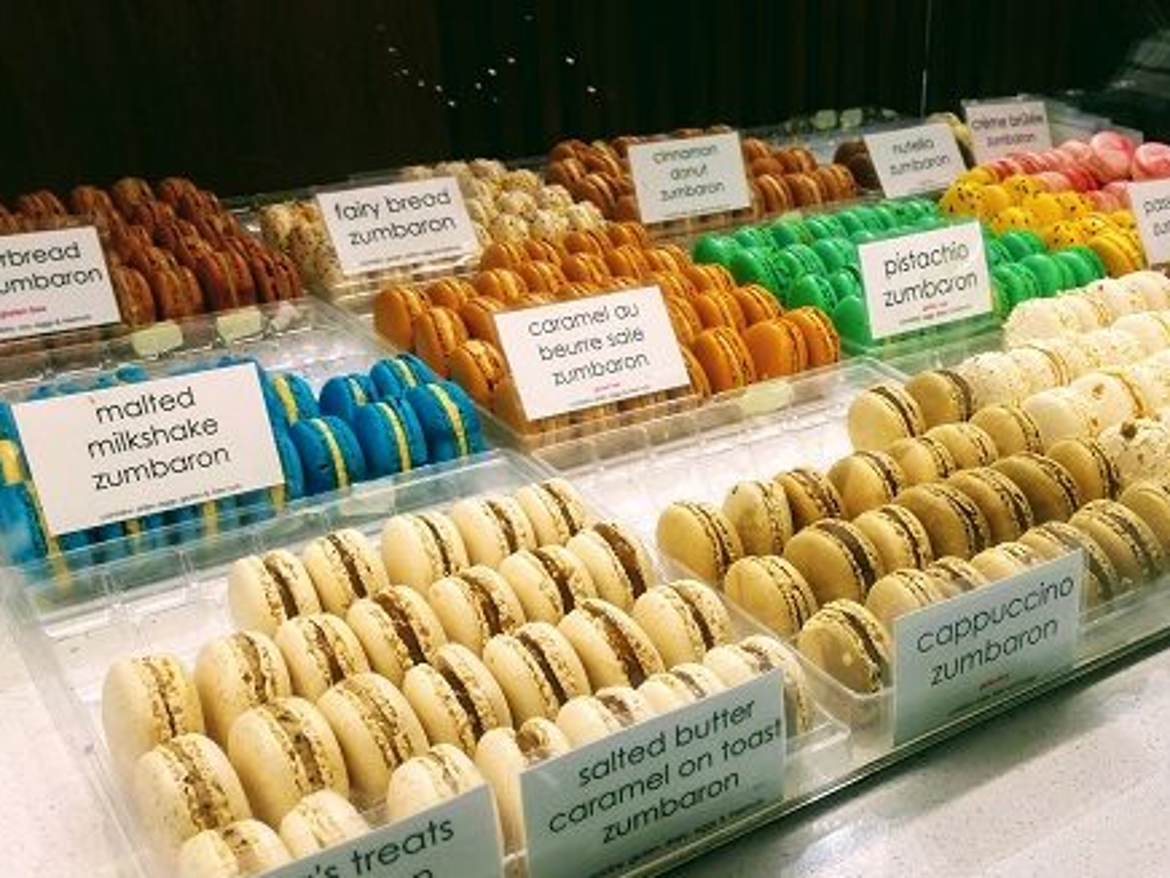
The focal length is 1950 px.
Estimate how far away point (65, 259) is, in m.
0.912
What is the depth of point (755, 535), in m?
0.742
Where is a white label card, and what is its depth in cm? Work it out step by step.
Location: (148, 447)
Edges: (30, 468), (269, 425)
Size in pixels = sqrt((269 - 30)^2 + (468 - 425)^2) = 243 px
True size ≈ 9.2 cm
Distance = focal length * true size / size in pixels = 1950 * 9.2 / 243 = 73.8 cm
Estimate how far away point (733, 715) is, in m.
0.601
